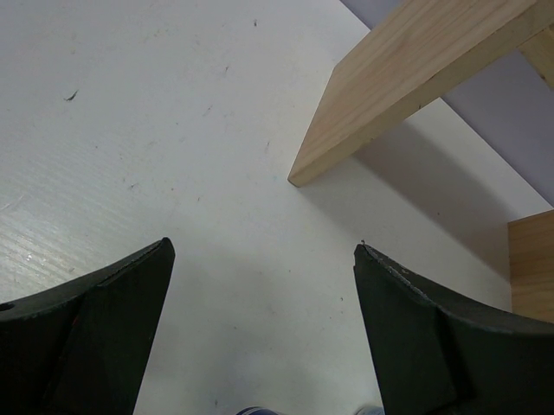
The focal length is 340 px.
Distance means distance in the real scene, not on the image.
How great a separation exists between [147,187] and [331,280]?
182mm

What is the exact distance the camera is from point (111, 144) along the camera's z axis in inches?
9.84

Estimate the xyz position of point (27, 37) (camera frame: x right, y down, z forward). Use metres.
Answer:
(-0.180, -0.125, 0.243)

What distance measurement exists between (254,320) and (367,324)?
15.0cm

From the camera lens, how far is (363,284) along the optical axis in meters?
0.14

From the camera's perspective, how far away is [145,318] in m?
0.12

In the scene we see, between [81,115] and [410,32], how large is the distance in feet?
0.88

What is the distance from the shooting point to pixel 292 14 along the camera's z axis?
1.372 feet

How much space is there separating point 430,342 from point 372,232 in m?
0.30

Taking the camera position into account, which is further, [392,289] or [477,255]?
[477,255]

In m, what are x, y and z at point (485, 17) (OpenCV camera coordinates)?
(0.119, -0.109, 0.190)

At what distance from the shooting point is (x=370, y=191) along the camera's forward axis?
15.19 inches

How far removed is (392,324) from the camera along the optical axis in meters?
0.10

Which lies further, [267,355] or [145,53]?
[145,53]

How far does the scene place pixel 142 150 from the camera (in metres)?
0.26

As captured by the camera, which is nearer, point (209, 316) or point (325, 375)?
point (209, 316)

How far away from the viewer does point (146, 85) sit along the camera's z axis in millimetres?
281
